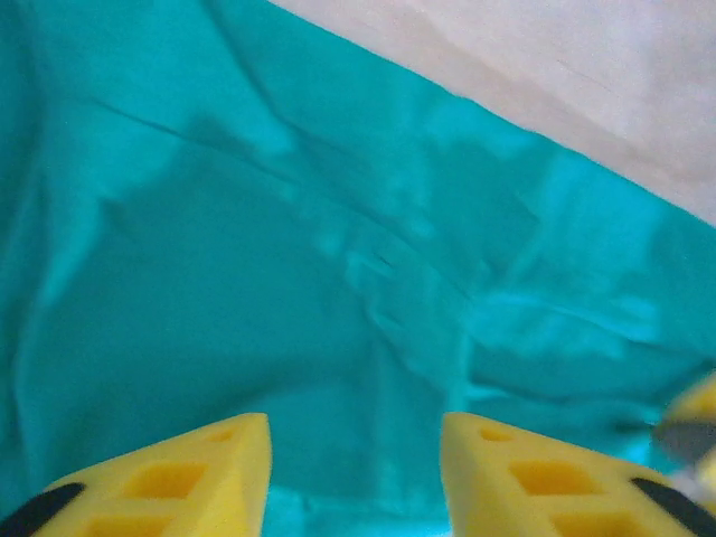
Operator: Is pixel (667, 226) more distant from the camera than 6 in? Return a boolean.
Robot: true
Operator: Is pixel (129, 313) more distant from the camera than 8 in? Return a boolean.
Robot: false
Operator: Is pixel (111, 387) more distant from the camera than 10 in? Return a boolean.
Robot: false
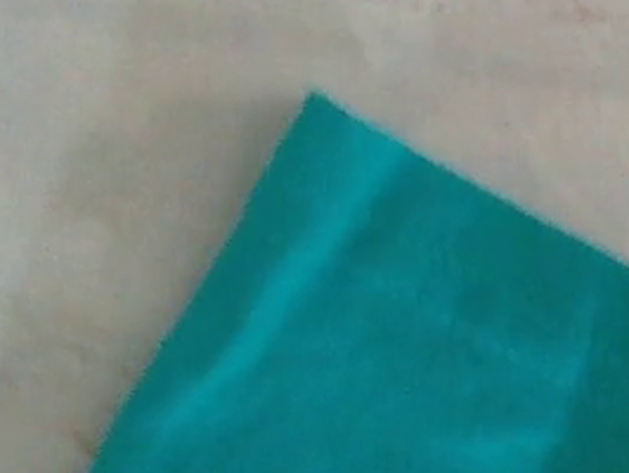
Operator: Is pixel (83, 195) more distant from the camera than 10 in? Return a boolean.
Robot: false
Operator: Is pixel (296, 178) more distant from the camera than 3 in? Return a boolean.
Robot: true
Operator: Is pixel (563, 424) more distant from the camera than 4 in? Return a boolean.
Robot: true
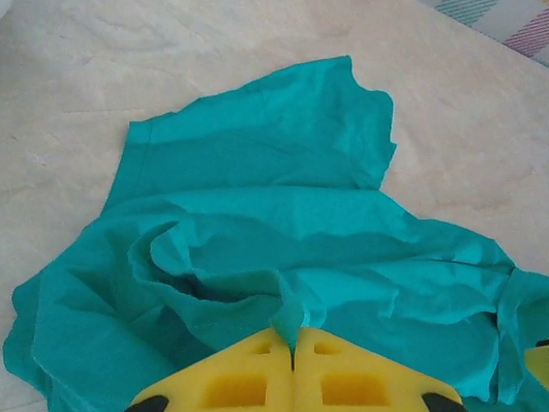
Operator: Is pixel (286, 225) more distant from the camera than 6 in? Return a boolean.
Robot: true
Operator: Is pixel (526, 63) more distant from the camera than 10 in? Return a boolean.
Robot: true
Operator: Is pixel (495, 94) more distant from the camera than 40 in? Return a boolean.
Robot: false
